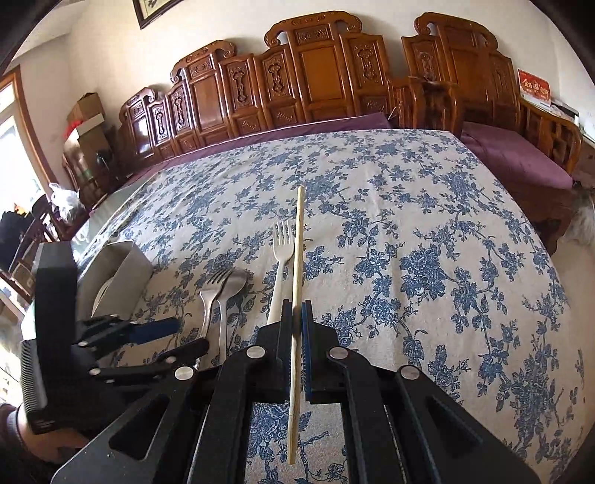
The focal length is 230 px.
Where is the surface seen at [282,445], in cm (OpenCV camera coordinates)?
(-1.0, 14.1, 12.2)

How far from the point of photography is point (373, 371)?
67 mm

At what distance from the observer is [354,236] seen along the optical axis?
0.256m

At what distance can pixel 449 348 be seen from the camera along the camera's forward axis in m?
0.143

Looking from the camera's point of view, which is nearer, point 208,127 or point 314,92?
point 314,92

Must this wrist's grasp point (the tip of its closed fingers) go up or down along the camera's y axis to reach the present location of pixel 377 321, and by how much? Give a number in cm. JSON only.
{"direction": "down", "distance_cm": 2.3}

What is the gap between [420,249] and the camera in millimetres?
220

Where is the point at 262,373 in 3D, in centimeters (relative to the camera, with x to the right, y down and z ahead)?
(-1.2, 4.2, 7.1)

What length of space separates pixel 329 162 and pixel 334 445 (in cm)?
42.2

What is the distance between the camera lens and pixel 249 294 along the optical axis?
0.232 meters

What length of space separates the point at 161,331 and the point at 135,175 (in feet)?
5.887

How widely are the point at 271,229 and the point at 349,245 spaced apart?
0.107 meters

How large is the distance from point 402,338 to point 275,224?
0.212 metres

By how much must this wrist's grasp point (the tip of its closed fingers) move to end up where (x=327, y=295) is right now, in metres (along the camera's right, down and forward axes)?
(0.028, 0.005, 0.080)

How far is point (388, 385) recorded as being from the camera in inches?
2.59

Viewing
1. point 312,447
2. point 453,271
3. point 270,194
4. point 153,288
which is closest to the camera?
point 312,447

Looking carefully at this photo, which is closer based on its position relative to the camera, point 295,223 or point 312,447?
point 312,447

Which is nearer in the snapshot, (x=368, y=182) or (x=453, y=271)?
(x=453, y=271)

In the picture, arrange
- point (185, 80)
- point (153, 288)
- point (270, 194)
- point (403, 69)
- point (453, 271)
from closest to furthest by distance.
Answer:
point (453, 271) → point (153, 288) → point (270, 194) → point (403, 69) → point (185, 80)

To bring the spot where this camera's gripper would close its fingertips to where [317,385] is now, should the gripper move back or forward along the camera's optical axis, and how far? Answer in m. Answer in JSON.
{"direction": "back", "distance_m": 0.063}

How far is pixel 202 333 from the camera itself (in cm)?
20.8

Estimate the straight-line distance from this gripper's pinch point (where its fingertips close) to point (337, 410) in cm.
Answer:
8.5

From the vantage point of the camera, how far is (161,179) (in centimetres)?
64.4

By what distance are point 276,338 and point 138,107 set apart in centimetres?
203.2

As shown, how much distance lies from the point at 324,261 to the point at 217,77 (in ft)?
4.601

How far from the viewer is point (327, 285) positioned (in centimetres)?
21.9

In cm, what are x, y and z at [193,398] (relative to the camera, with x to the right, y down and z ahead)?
(-3.3, 4.7, 5.7)
